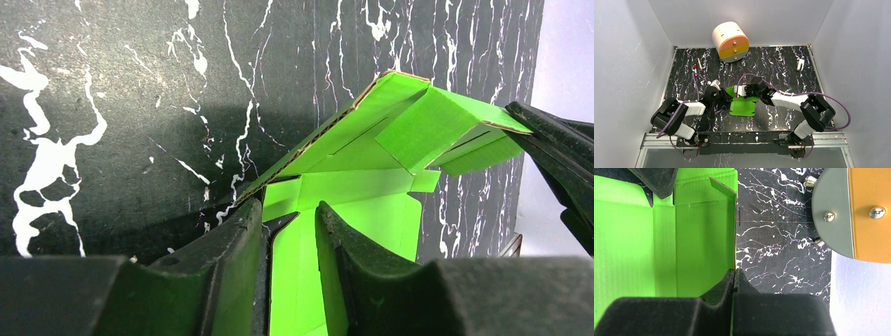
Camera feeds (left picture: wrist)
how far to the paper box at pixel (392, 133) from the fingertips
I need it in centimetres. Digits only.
6.4
